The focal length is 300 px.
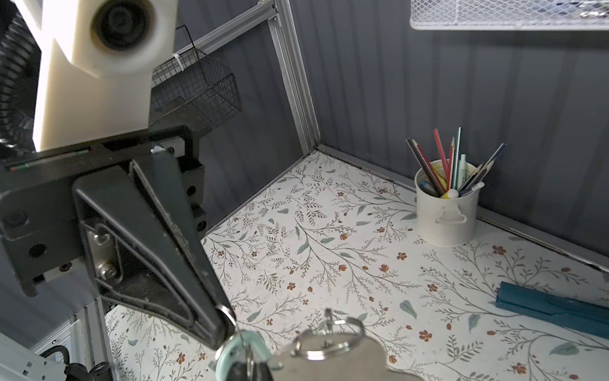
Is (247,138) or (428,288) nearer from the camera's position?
(428,288)

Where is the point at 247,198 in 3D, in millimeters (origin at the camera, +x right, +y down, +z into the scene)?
(-177, 22, 893)

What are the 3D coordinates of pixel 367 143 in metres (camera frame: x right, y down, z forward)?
(0.151, -0.110, 0.813)

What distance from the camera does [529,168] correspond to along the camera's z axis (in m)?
0.56

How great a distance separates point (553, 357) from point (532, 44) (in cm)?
38.0

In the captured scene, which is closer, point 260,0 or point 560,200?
point 560,200

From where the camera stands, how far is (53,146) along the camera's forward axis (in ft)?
0.39

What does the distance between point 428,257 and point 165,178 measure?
54.7 centimetres

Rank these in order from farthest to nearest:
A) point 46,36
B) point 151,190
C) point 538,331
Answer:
point 538,331, point 151,190, point 46,36

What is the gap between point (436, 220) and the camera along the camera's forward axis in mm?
551

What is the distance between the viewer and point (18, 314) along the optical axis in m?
0.58

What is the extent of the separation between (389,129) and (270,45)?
0.35m

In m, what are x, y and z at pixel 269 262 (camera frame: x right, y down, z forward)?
(-0.082, 0.148, 0.654)

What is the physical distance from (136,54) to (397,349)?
507 mm

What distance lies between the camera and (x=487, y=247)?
22.52 inches

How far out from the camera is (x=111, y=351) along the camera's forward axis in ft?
1.88

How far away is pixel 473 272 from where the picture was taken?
54.5 cm

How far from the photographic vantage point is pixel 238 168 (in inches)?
32.87

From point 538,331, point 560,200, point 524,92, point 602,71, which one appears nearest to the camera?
point 602,71

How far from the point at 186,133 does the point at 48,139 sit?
67mm

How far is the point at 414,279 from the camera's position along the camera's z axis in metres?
0.56

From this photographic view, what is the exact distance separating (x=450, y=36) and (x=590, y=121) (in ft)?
0.68

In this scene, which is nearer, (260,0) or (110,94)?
(110,94)
